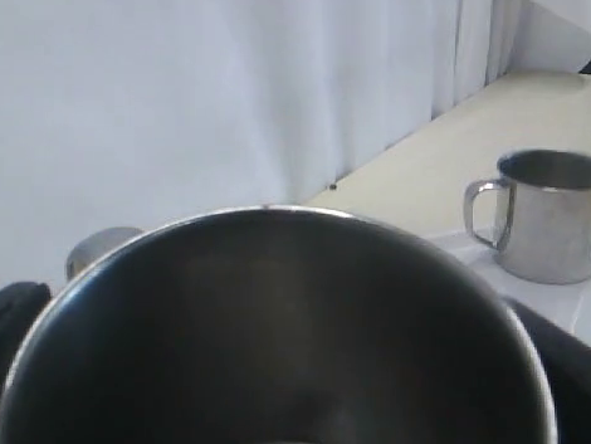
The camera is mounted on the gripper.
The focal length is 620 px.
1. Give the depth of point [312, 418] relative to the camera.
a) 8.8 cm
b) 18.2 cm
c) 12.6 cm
c
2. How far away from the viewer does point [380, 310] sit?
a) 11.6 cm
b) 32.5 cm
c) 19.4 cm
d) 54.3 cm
a
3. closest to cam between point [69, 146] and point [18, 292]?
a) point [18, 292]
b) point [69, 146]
a
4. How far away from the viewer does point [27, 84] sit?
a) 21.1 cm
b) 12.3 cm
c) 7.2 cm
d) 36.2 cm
d
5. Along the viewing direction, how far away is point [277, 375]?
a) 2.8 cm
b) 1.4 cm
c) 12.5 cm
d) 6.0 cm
c
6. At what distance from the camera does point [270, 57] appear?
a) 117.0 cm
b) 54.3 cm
b
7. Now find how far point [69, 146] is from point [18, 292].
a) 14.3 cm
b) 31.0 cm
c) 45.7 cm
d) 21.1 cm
b
